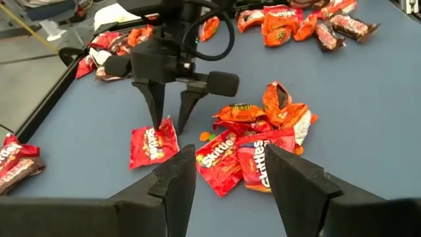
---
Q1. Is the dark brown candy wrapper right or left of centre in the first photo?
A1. right

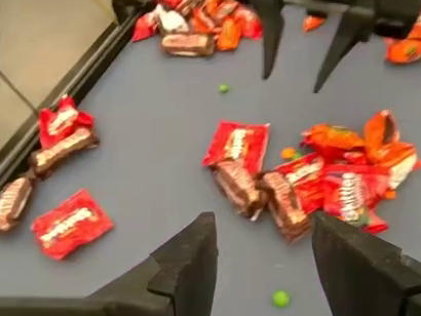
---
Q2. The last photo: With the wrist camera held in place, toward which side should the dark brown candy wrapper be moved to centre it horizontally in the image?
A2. left

